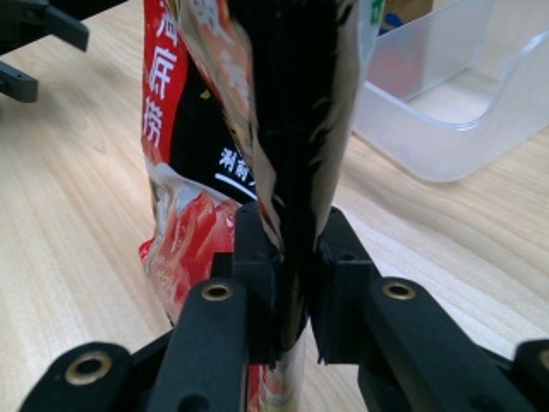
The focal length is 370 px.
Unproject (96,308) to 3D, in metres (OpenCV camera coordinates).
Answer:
(-0.100, 0.058, 0.203)

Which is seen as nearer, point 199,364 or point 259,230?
point 199,364

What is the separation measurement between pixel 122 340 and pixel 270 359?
138 mm

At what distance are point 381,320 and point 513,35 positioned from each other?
30.1 cm

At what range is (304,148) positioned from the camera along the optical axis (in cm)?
6.2

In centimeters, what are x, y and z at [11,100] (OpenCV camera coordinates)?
(-28.0, -11.2, 37.9)

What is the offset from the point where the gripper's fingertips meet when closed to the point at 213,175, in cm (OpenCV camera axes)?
(-2.5, -1.9, 2.1)

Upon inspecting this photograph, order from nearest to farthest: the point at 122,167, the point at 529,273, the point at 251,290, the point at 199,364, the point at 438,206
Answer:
the point at 199,364, the point at 251,290, the point at 529,273, the point at 438,206, the point at 122,167

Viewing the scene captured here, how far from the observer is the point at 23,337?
0.644 feet

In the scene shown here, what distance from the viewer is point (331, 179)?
0.068 m

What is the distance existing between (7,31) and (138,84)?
0.390ft

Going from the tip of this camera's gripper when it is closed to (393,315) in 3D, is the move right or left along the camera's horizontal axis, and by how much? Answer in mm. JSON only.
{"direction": "right", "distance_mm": 18}

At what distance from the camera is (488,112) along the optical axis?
18.8 centimetres

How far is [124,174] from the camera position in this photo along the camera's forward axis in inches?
10.93

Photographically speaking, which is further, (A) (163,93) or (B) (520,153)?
(B) (520,153)

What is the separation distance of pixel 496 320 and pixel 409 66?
18.0 cm

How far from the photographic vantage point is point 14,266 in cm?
23.1

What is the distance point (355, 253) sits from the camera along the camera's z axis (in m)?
0.079

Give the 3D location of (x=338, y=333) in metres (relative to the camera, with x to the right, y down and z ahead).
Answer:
(0.013, 0.027, 0.078)

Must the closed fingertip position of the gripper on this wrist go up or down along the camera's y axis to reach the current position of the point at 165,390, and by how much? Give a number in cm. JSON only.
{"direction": "down", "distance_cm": 1.6}

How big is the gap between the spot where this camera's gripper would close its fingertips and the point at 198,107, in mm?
53

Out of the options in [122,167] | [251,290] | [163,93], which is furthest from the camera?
[122,167]

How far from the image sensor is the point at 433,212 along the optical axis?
8.65 inches

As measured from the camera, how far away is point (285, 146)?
0.062 metres

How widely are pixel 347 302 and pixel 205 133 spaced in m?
0.079

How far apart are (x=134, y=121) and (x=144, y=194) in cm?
9.9

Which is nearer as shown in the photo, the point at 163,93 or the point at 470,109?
the point at 163,93
